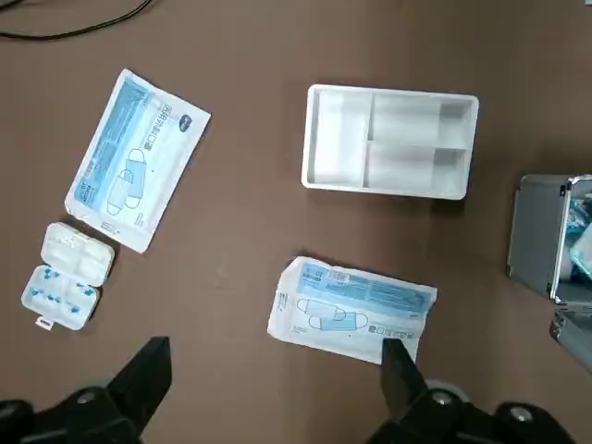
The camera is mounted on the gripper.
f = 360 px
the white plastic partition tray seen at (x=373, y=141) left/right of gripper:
right
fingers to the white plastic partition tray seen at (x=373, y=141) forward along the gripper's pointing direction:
40 centimetres
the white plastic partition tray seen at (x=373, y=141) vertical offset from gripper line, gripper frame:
up by 13 centimetres
